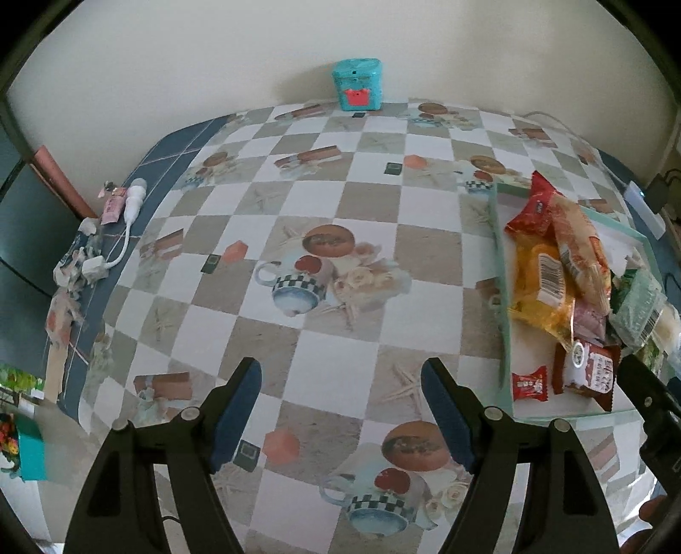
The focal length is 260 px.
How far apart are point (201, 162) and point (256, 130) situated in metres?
0.119

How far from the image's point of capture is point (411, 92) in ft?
1.229

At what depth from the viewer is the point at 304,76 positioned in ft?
1.260

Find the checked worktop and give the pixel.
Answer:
[324, 341]

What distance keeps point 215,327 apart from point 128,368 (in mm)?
142

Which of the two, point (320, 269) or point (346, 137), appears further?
point (346, 137)

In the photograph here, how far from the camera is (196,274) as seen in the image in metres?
0.266

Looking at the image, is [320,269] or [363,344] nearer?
[363,344]

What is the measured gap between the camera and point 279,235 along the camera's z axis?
27.0 centimetres

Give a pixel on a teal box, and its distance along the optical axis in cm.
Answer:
(356, 83), 32.3 cm

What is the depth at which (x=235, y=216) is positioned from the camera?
0.297 m

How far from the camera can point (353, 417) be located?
0.181m

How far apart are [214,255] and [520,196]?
1.165 feet

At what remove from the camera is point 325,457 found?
0.555 feet

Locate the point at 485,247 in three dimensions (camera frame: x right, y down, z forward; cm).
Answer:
(14.5, -4.5, 22.8)

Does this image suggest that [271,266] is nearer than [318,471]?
No

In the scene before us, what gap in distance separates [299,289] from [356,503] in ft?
0.622

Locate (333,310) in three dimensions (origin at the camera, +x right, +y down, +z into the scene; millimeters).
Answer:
(-5, 15, 223)

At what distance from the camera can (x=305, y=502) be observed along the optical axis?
0.499 ft
